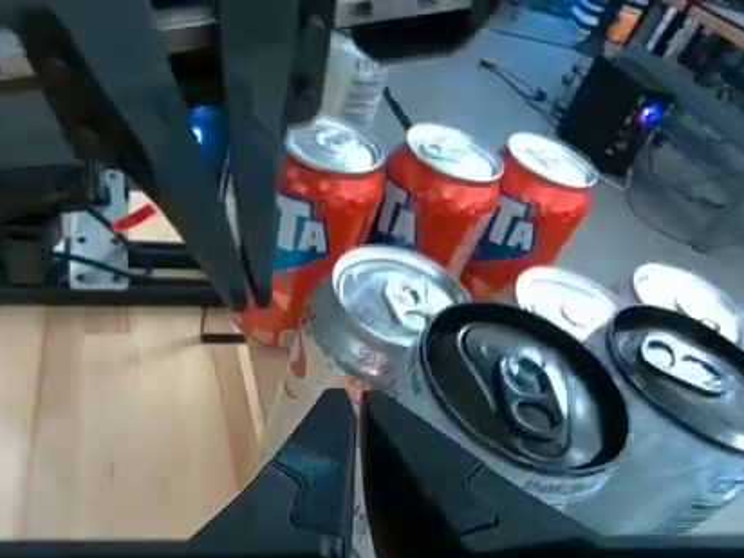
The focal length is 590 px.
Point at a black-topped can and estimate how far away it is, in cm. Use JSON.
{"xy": [502, 380], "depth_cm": 14.0}
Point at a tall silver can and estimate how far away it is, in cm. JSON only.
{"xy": [710, 409], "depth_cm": 15.1}
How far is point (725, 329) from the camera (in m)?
0.25
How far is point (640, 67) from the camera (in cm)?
314.3
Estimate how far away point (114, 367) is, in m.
0.49
